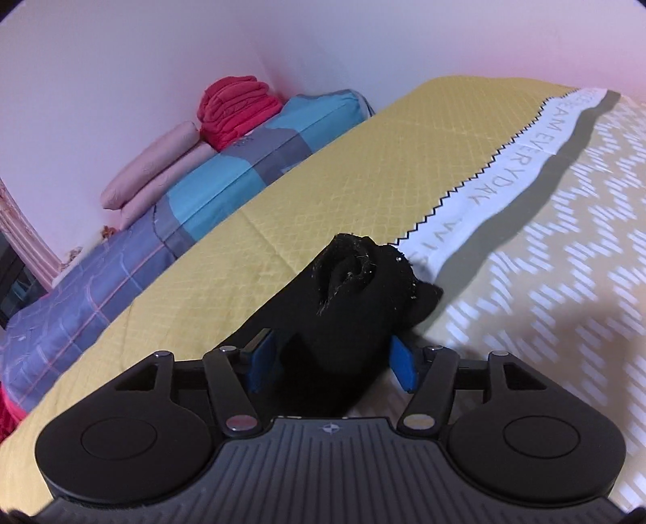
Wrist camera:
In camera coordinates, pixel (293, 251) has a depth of 227 mm.
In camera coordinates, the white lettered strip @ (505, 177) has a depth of 164 mm.
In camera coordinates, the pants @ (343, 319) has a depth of 138 mm.
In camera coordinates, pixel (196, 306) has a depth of 242 mm.
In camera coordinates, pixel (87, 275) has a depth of 831 mm.
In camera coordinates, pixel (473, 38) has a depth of 380 mm.
